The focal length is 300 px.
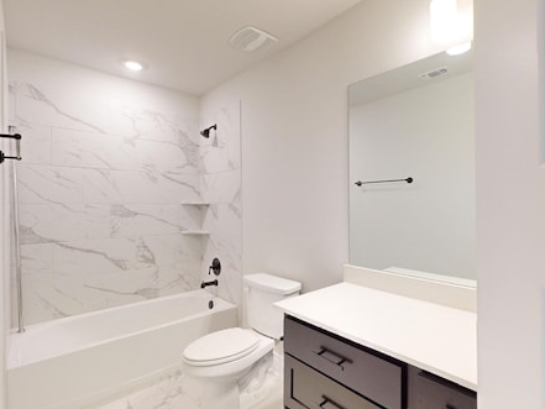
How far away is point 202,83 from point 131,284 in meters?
1.97

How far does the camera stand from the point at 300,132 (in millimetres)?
2045

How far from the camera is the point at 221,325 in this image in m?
2.56

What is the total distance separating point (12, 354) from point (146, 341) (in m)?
0.76

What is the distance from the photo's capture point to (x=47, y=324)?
7.69 feet

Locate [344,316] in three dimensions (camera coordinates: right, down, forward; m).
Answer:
(0.30, 0.47, 1.22)

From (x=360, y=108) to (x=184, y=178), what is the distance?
2030 millimetres

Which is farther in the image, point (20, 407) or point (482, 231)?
point (20, 407)

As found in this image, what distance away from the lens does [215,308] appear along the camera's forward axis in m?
2.65

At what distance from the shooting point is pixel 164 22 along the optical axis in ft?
6.34

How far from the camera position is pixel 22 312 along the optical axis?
90.8 inches

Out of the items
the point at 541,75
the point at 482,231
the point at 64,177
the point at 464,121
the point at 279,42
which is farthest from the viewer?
the point at 64,177

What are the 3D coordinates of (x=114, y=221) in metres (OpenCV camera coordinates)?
(-1.38, 0.15, 2.71)

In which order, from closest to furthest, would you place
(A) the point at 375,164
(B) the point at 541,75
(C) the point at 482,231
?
(B) the point at 541,75
(C) the point at 482,231
(A) the point at 375,164

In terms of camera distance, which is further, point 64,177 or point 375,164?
point 64,177

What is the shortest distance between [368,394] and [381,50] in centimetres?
160

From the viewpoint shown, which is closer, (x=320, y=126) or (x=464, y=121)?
(x=464, y=121)

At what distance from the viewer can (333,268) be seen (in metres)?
1.83

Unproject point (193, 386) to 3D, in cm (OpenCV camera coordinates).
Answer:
(-54, 126, 212)

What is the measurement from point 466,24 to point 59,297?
3.15m

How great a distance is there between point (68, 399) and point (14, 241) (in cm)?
116

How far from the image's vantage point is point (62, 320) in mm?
2404

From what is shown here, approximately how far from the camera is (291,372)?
1.33 meters
